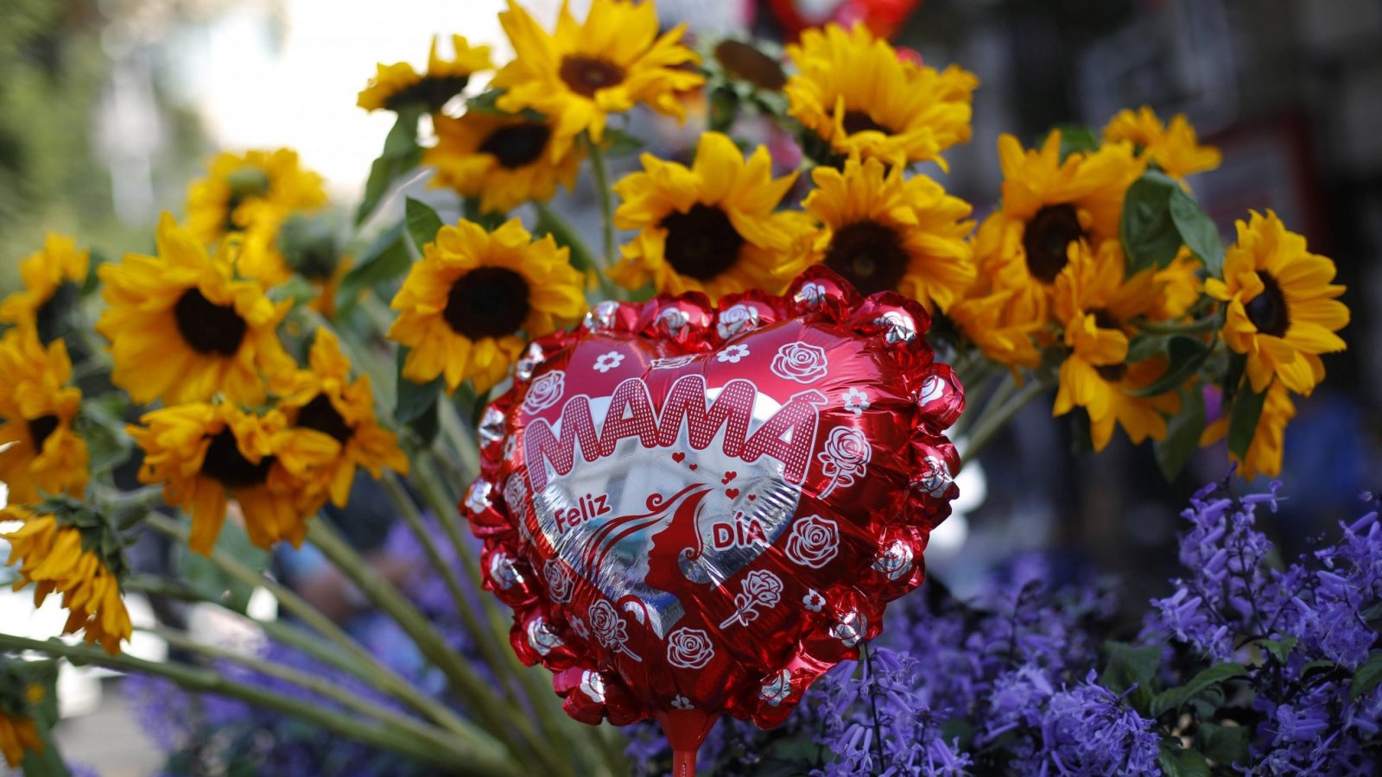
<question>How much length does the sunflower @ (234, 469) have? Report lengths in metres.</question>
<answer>Roughly 0.107 meters</answer>
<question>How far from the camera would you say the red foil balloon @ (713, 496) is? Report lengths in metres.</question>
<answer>Roughly 0.794 meters</answer>
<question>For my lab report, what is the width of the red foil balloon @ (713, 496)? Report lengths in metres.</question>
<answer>Roughly 0.236 meters</answer>
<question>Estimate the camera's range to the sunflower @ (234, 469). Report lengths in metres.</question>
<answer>Roughly 0.915 meters</answer>
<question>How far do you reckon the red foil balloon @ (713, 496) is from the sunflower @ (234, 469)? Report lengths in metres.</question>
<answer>Roughly 0.282 meters</answer>
